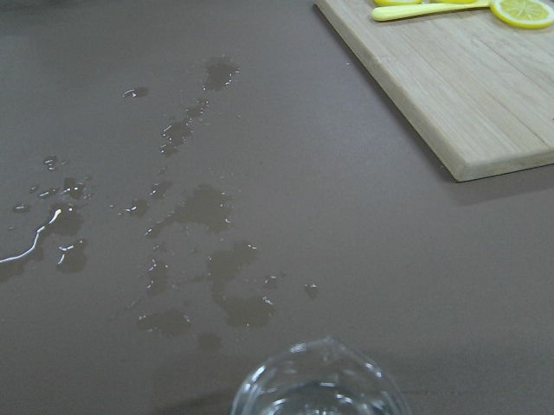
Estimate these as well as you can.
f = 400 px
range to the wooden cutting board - 31.8 cm
